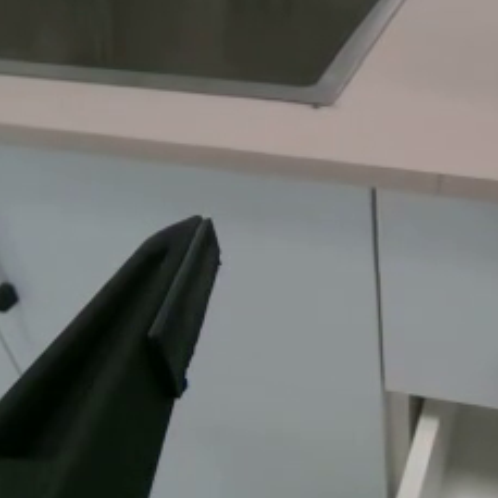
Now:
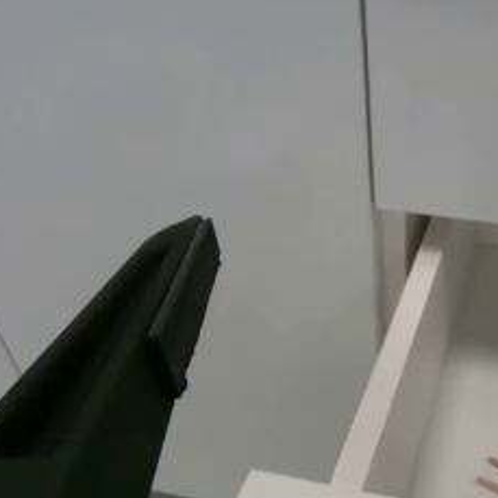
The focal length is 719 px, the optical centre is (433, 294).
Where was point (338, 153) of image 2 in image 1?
[355, 354]
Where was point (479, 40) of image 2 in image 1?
[467, 291]
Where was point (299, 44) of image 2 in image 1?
[326, 284]
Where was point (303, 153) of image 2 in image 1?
[327, 352]
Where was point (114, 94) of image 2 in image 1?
hidden
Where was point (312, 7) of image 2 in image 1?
[337, 263]
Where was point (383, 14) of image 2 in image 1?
[393, 271]
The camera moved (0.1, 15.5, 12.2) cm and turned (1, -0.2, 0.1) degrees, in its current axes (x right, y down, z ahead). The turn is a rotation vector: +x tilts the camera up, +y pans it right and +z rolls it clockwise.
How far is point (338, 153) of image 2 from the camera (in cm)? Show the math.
In image 1: (355, 354)
Lens distortion: small
Corrected for the turn = (355, 354) rotated by (-1, 0.2, -0.1) degrees = (358, 367)
Parallax in y = 367 − 153 = 214 px
Pixels from centre = 367 − 294 = 73 px
Depth = (focal length × move down − pixels from centre × move ahead) ÷ parallax = (719 × 15.5 − 73 × 12.2) ÷ 214 = (11144.5 − 890.6) ÷ 214 = 10253.9 ÷ 214 = 47.9 cm
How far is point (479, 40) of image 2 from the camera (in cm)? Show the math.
In image 1: (467, 291)
Lens distortion: small
Corrected for the turn = (467, 291) rotated by (-1, 0.2, -0.1) degrees = (470, 303)
Parallax in y = 303 − 40 = 263 px
Pixels from centre = 303 − 294 = 9 px
Depth = (focal length × move down − pixels from centre × move ahead) ÷ parallax = (719 × 15.5 − 9 × 12.2) ÷ 263 = (11144.5 − 109.8) ÷ 263 = 11034.7 ÷ 263 = 42.0 cm
